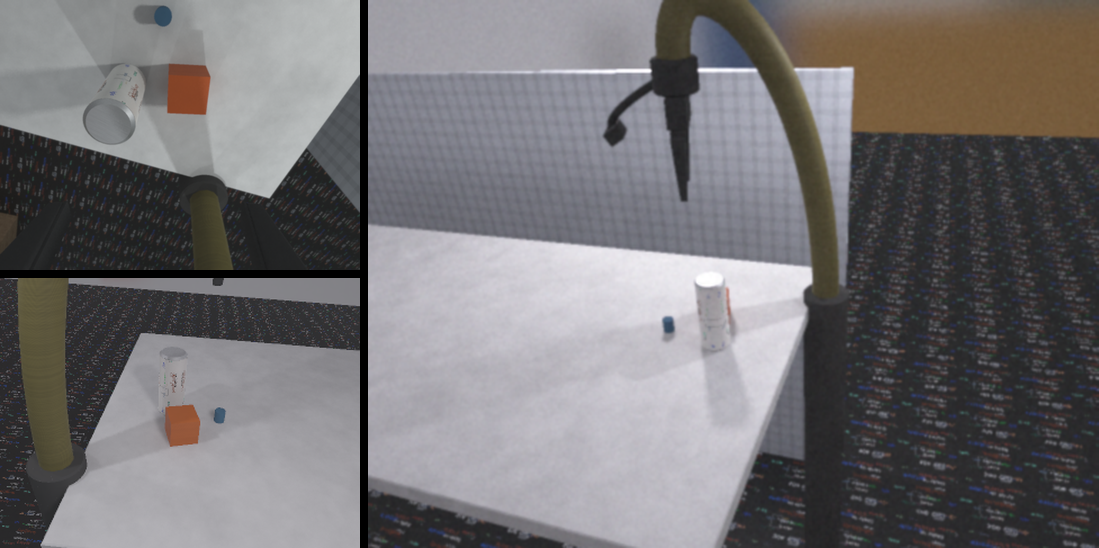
| camera-to-cap near 163,16 distance | 31 centimeters |
| distance between the cap near 163,16 and the can near 116,106 | 14 centimeters |
| camera range to the can near 116,106 | 25 centimeters |
| the cube near 188,89 depth estimate | 33 centimeters |
